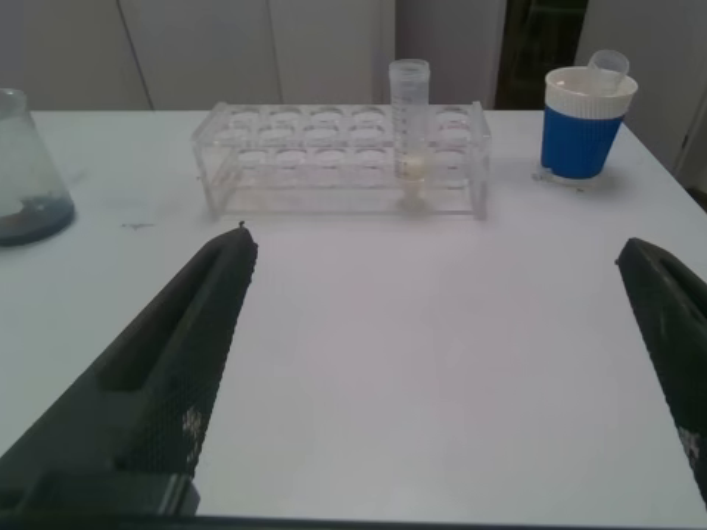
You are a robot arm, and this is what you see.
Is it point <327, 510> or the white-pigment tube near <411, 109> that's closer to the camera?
It's point <327, 510>.
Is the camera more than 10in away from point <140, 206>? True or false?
True
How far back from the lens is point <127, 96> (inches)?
56.6in from the camera.
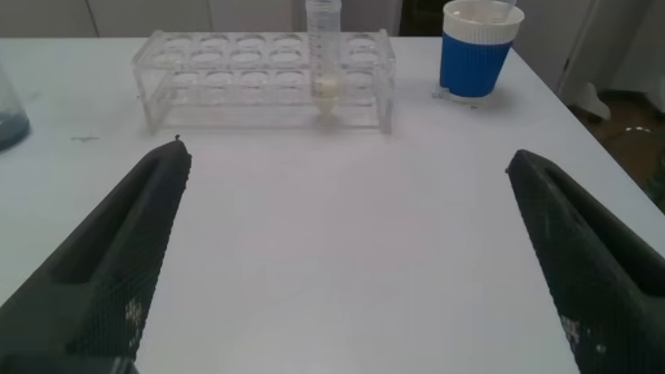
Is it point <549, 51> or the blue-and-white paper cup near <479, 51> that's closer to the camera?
It's the blue-and-white paper cup near <479, 51>.
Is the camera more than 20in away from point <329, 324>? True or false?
False
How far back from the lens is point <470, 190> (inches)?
13.8in from the camera.
